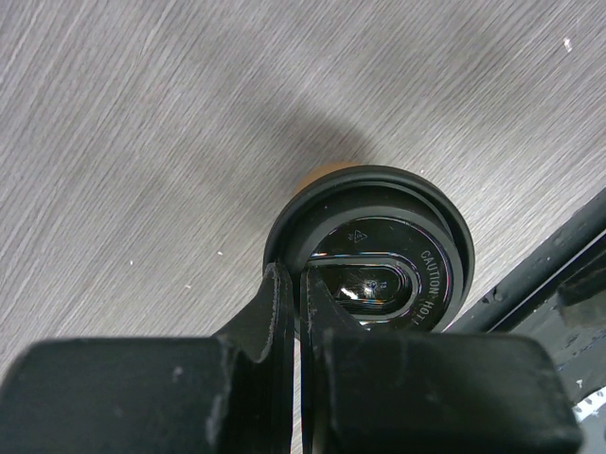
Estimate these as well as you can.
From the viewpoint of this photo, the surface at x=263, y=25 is 21 cm away.
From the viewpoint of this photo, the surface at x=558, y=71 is 22 cm away.
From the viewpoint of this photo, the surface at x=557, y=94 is 23 cm away.
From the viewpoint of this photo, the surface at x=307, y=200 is 14 cm away.
